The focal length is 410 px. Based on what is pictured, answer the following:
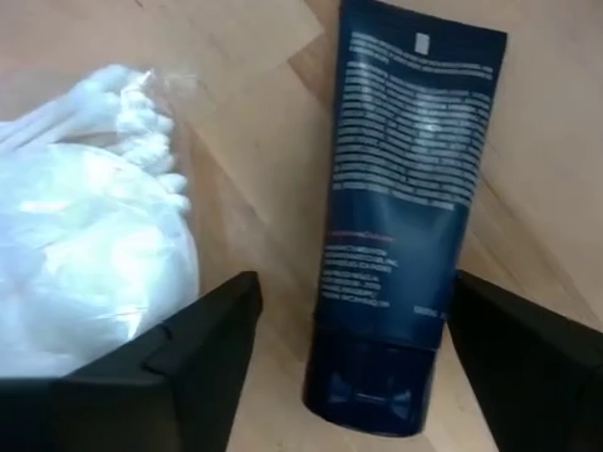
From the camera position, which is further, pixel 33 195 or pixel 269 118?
pixel 269 118

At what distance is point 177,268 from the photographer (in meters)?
0.081

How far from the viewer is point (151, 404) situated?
0.055 m

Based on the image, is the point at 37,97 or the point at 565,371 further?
the point at 37,97

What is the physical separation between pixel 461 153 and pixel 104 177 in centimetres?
7.7

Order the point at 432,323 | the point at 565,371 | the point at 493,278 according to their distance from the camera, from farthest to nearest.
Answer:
the point at 493,278 → the point at 432,323 → the point at 565,371

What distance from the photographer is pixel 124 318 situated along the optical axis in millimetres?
73

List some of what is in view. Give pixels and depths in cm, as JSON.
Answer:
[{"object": "flat dark-blue tube", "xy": [403, 215], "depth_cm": 8.9}]

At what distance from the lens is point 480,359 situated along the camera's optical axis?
0.093 metres

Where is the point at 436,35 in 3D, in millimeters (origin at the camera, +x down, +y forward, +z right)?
(-48, 100, 34)

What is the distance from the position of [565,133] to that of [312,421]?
10.4 centimetres

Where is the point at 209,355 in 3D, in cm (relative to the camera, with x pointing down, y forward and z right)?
(2.3, 7.3, -1.6)

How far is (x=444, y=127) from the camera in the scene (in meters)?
0.095

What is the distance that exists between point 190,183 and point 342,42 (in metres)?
0.052

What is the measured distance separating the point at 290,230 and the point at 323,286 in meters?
0.022

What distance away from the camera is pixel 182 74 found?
10.6 cm

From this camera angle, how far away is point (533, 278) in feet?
0.358

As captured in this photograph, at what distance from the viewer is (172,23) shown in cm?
10.6
